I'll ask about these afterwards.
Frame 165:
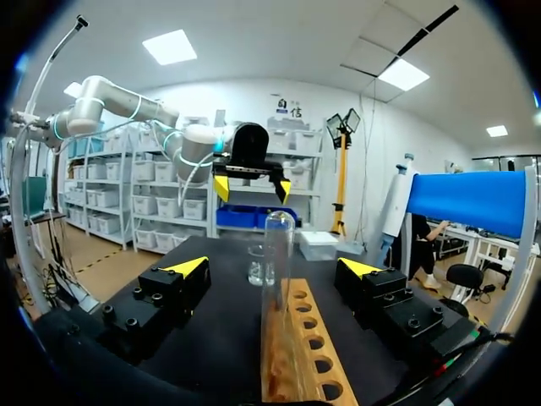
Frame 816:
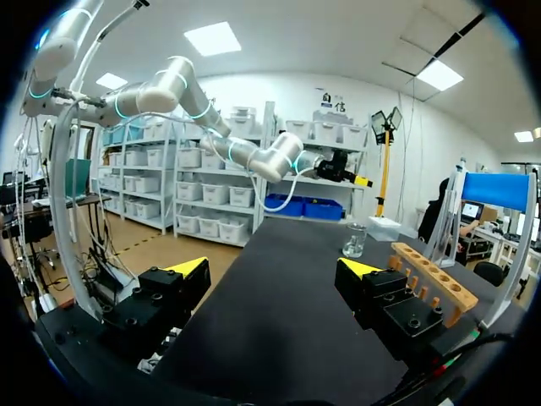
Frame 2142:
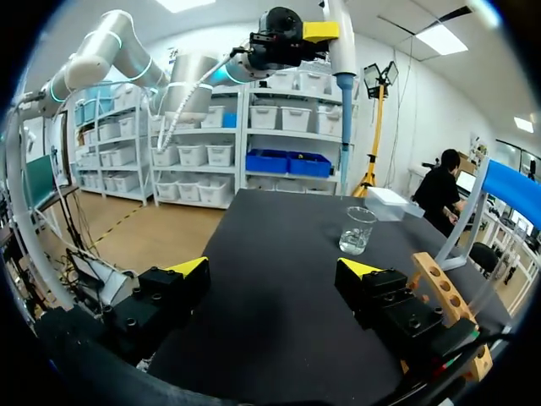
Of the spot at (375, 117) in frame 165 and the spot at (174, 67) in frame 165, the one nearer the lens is the spot at (174, 67) in frame 165.
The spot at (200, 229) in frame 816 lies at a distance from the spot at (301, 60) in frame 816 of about 2.67 m.
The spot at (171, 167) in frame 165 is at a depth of 1.80 m.
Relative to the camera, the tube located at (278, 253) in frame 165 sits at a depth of 0.12 m.
